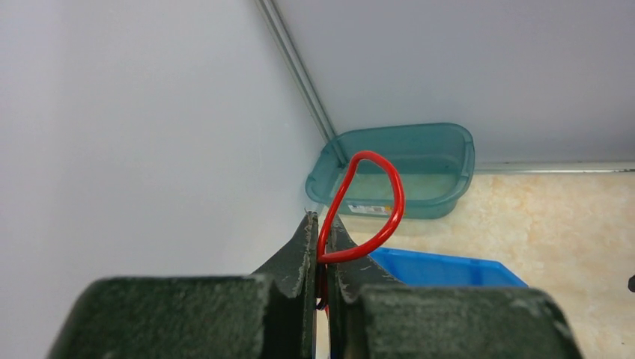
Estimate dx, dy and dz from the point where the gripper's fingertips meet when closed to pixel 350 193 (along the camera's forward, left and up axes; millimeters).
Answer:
(678, -70, -16)

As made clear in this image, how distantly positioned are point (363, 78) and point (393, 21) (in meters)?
0.143

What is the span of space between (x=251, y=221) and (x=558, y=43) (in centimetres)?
64.2

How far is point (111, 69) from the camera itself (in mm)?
432

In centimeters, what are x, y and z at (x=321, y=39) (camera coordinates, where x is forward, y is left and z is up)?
(70.0, 0.2, 30.5)

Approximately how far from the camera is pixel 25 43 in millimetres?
358

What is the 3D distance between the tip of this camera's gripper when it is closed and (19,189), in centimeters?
39.5

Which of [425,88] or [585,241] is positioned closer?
[585,241]

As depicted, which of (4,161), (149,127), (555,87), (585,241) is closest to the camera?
(4,161)

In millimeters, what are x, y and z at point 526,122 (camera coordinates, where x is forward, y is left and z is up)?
(664, -423, 119)

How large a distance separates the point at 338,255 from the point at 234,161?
556mm

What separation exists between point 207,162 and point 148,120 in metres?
0.122

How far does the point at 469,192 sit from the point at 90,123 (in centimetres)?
67.5

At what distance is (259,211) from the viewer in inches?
26.66

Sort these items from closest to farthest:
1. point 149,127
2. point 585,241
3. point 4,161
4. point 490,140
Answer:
1. point 4,161
2. point 149,127
3. point 585,241
4. point 490,140

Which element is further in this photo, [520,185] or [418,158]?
[418,158]

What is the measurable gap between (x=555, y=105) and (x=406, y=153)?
0.321 m

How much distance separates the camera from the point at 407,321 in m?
0.031

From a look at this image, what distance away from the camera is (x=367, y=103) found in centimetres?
78.1

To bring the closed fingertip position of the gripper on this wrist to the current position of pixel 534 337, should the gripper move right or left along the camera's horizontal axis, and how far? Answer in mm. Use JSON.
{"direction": "right", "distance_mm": 20}

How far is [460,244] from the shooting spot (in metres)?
0.612

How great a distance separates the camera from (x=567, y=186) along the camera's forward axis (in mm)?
605

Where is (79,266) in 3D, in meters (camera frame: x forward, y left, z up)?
(0.405, 0.309, -0.110)

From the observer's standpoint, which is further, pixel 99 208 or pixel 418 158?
pixel 418 158

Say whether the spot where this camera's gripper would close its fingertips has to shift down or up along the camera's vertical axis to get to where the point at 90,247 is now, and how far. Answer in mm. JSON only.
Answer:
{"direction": "down", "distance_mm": 69}

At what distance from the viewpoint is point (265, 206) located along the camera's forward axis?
27.24 inches

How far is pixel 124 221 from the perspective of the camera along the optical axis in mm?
451
